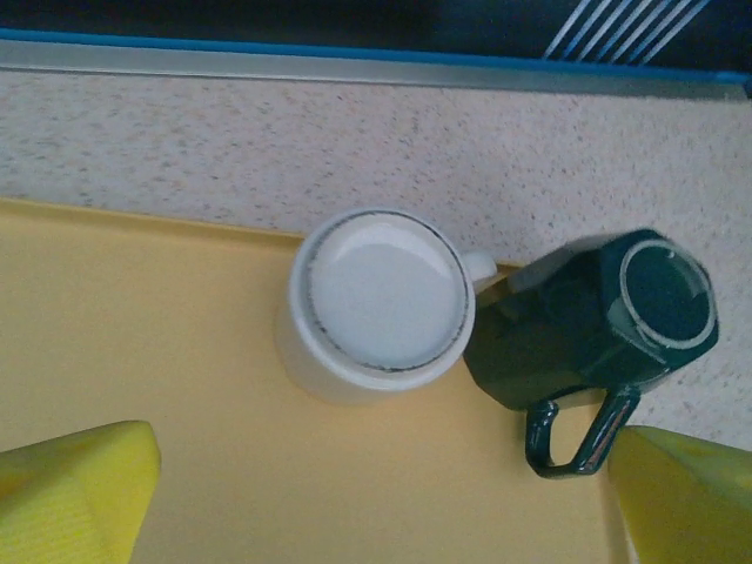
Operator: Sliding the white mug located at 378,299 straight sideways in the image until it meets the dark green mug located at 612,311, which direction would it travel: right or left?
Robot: right
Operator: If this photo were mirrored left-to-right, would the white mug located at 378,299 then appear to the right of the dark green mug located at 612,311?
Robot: yes
